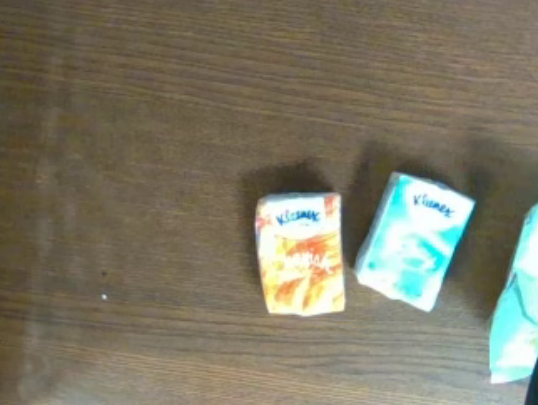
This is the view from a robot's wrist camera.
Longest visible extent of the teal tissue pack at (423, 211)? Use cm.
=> 7.8
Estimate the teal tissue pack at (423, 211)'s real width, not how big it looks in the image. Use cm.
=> 5.3
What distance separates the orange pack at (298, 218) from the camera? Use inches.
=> 13.6
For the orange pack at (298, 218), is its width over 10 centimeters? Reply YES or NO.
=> NO
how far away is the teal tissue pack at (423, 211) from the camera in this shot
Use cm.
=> 33.8
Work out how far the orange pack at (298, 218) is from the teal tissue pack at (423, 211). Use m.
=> 0.078
